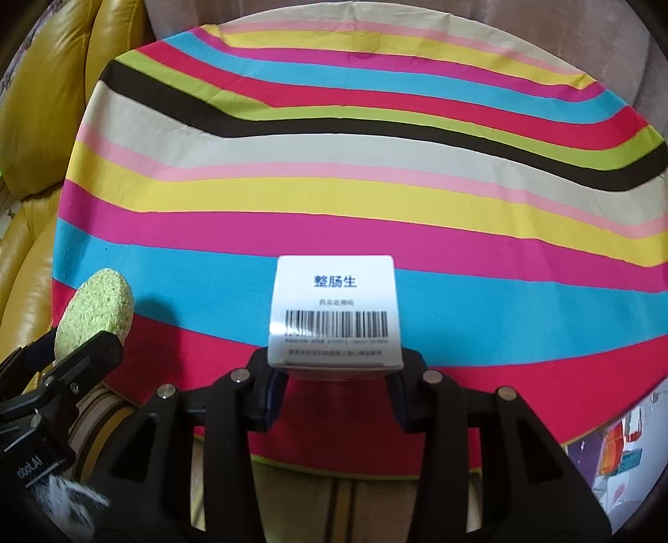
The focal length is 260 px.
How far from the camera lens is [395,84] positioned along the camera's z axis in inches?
13.19

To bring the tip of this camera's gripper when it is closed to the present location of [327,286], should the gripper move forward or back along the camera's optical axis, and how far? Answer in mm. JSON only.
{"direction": "back", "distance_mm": 52}

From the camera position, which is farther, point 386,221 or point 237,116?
point 237,116

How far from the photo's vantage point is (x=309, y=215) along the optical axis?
7.79 inches

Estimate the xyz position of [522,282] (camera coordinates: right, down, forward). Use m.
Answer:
(0.141, 0.016, 0.158)

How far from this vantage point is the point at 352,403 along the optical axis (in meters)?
0.125

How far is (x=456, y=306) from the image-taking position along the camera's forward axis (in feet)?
0.501

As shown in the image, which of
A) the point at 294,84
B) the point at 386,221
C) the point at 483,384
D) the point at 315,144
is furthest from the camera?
the point at 294,84

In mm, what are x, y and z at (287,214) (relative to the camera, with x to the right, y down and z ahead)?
(-39, -37, 199)

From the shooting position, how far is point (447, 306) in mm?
153

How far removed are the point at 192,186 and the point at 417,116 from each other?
0.946 feet

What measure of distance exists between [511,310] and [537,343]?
33mm

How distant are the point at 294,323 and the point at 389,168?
19.7 centimetres

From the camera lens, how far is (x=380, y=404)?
0.124m

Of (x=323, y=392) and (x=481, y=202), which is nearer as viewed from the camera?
(x=323, y=392)

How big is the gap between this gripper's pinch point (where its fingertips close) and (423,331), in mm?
54

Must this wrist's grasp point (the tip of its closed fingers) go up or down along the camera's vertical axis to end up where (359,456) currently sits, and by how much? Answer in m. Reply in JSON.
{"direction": "down", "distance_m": 0.067}

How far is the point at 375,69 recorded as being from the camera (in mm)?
346

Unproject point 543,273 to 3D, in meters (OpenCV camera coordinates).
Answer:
(0.169, 0.010, 0.161)

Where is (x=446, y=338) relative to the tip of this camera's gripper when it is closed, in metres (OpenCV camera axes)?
(0.065, 0.011, 0.013)

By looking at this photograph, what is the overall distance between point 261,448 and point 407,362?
9.7cm

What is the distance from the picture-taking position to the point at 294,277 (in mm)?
79

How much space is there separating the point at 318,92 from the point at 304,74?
0.058 m

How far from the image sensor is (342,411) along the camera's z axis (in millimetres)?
123

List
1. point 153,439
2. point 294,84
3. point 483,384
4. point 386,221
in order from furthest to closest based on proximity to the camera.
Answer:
point 294,84, point 386,221, point 483,384, point 153,439

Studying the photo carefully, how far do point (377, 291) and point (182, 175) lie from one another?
0.268m

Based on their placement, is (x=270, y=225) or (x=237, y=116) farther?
(x=237, y=116)
